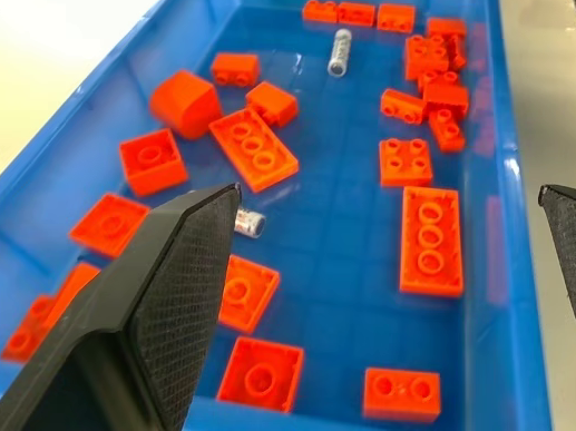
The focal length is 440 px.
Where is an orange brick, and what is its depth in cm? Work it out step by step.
Location: (397, 394)
Endpoints: (365, 392), (440, 398)
Span in the image = √((440 − 365)² + (398 − 392)²) = 75 px
Physical span ≈ 2.9 cm
Distance = focal length × physical span ÷ span in the image = 440 × 2.9 ÷ 75 = 17.0 cm
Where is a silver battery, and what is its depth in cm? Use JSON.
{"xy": [251, 222], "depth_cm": 22.7}
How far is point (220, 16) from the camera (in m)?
0.348
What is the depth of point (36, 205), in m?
0.192
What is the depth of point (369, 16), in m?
0.357
